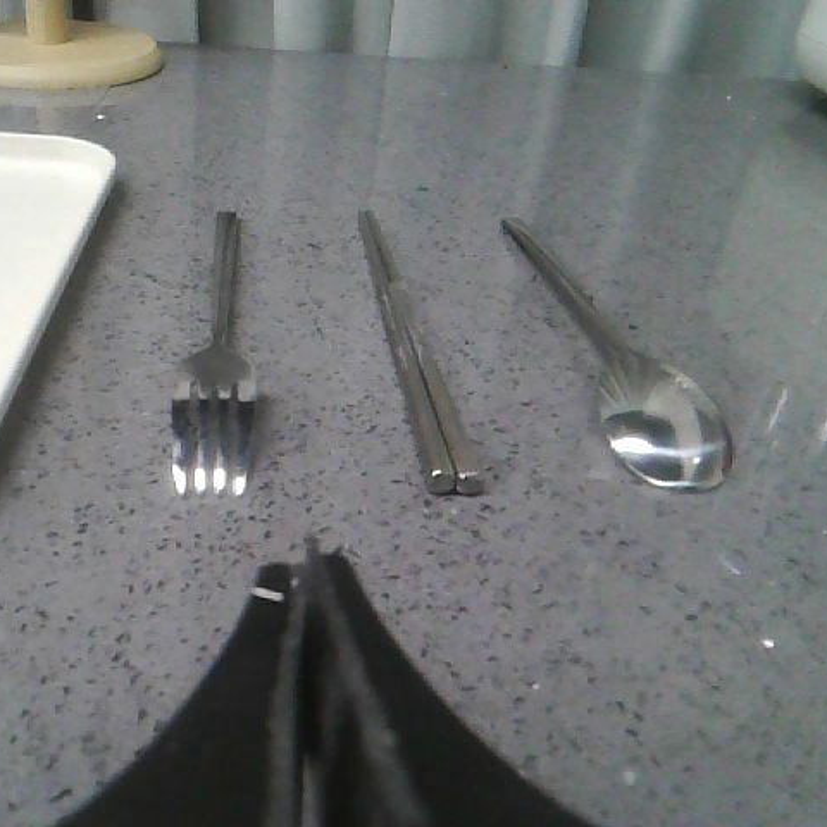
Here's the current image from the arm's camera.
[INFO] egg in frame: No.
[INFO] can see the fork: Yes.
